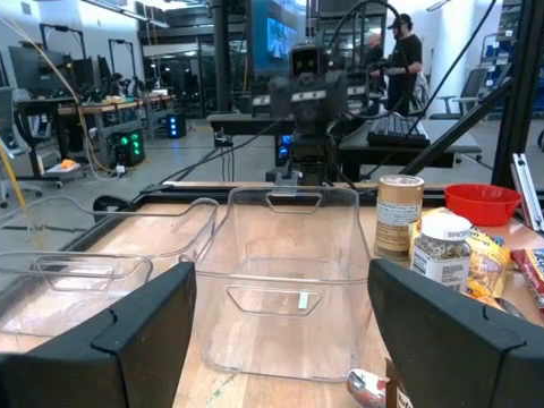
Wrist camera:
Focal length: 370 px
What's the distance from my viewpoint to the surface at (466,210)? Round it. 26 inches.
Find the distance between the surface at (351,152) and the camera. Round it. 40 inches.
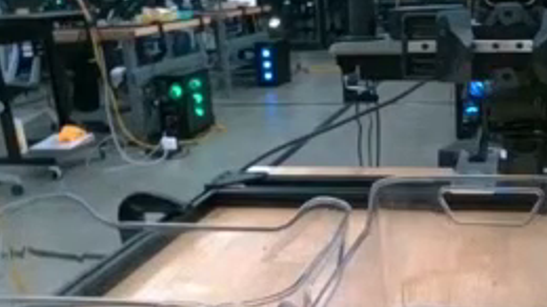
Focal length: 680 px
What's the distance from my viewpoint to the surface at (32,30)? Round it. 173 inches.
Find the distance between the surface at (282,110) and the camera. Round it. 209 inches.
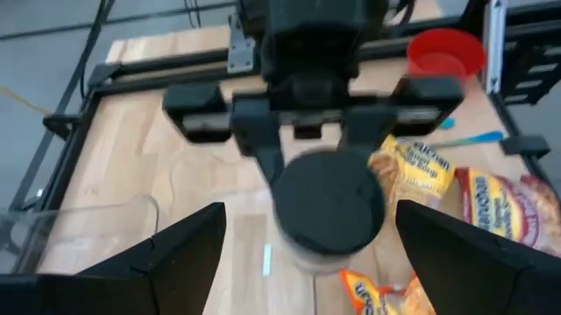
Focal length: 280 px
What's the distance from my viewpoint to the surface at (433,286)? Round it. 3 inches.
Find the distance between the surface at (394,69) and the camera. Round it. 20 inches.
